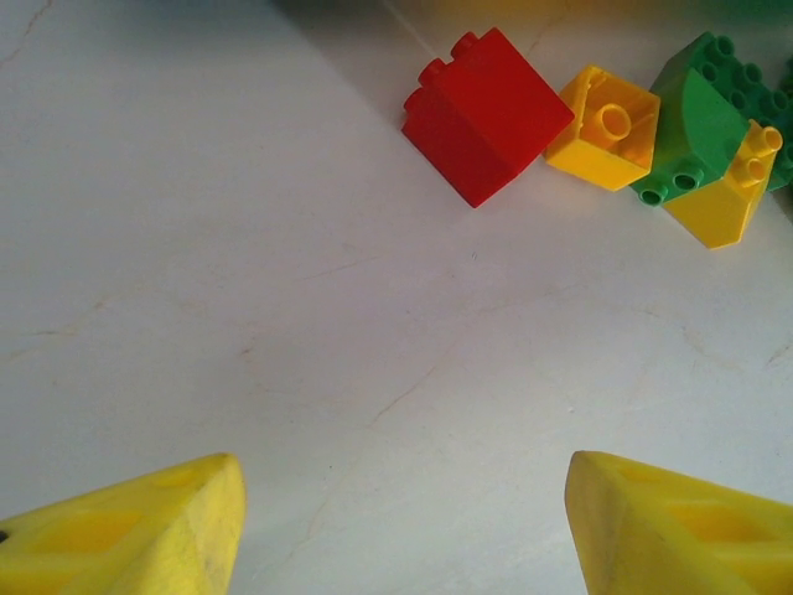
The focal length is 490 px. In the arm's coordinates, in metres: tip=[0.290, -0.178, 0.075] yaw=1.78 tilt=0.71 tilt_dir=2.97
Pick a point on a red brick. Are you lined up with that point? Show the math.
Red brick: at (486, 115)
Where the gripper would land if lowered vertically: (347, 448)
Offset right in the picture ~ 0.035 m
Offset up in the picture ~ 0.097 m
Picture right, in the arm's axes = (cos(yaw), sin(yaw)) = (cos(1.78), sin(1.78)) = (-0.208, 0.978)
Picture up, in the arm's axes = (-sin(yaw), cos(yaw)) = (-0.978, -0.208)
Move = offset right * picture right + offset up * picture up = 0.035 * (-0.208, 0.978) + 0.097 * (-0.978, -0.208) = (-0.102, 0.014) m
Goal = tip + move = (0.290, -0.178) + (-0.102, 0.014) = (0.188, -0.164) m
Distance to move = sqrt((-0.102)**2 + 0.014**2) = 0.103 m
Lined up (within 0.02 m)? 0.103 >= 0.02, so no
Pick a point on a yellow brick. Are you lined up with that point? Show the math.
Yellow brick: at (604, 127)
Where the gripper would land if lowered vertically: (347, 448)
Offset right in the picture ~ 0.085 m
Offset up in the picture ~ 0.107 m
Picture right, in the arm's axes = (cos(yaw), sin(yaw)) = (cos(1.78), sin(1.78)) = (-0.208, 0.978)
Picture up, in the arm's axes = (-sin(yaw), cos(yaw)) = (-0.978, -0.208)
Move = offset right * picture right + offset up * picture up = 0.085 * (-0.208, 0.978) + 0.107 * (-0.978, -0.208) = (-0.122, 0.061) m
Goal = tip + move = (0.290, -0.178) + (-0.122, 0.061) = (0.168, -0.117) m
Distance to move = sqrt((-0.122)**2 + 0.061**2) = 0.136 m
Lined up (within 0.02 m)? 0.136 >= 0.02, so no
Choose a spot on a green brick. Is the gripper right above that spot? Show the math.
Green brick: at (694, 105)
Where the gripper would land if lowered vertically: (347, 448)
Offset right in the picture ~ 0.115 m
Offset up in the picture ~ 0.114 m
Picture right, in the arm's axes = (cos(yaw), sin(yaw)) = (cos(1.78), sin(1.78)) = (-0.208, 0.978)
Picture up, in the arm's axes = (-sin(yaw), cos(yaw)) = (-0.978, -0.208)
Move = offset right * picture right + offset up * picture up = 0.115 * (-0.208, 0.978) + 0.114 * (-0.978, -0.208) = (-0.135, 0.089) m
Goal = tip + move = (0.290, -0.178) + (-0.135, 0.089) = (0.155, -0.089) m
Distance to move = sqrt((-0.135)**2 + 0.089**2) = 0.162 m
Lined up (within 0.02 m)? 0.162 >= 0.02, so no
